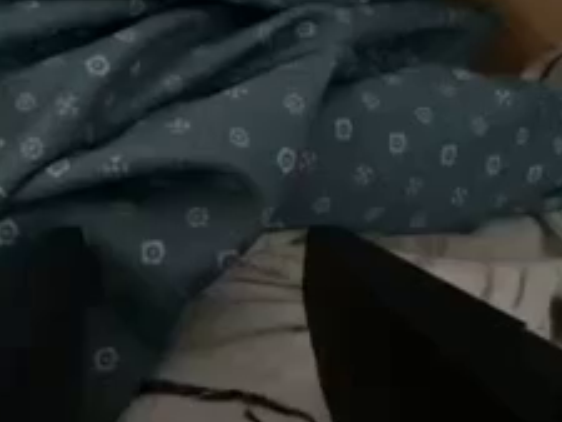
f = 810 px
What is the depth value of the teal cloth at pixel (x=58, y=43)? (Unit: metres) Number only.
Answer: 0.110
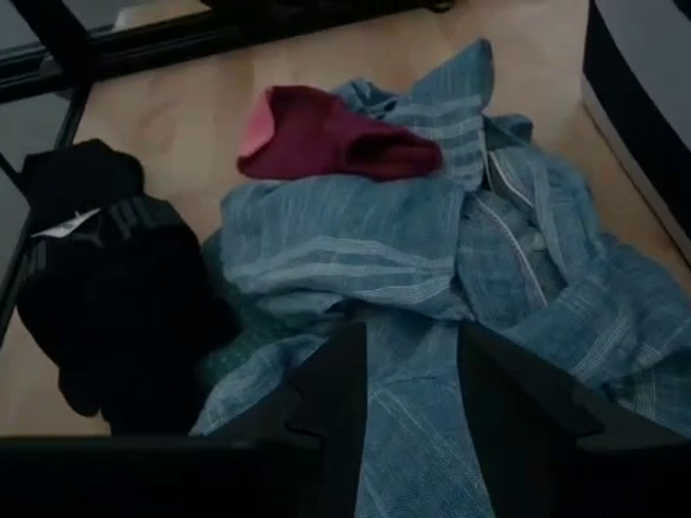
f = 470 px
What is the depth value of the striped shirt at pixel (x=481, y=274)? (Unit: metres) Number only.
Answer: 0.213
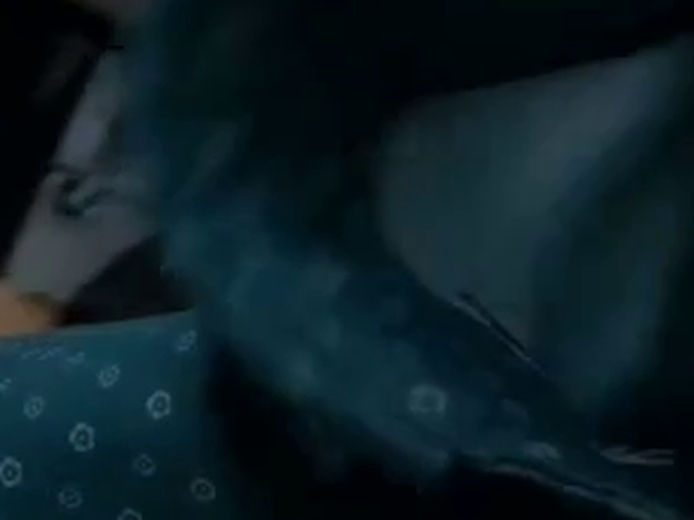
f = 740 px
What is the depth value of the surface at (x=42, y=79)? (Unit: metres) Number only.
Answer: 0.729
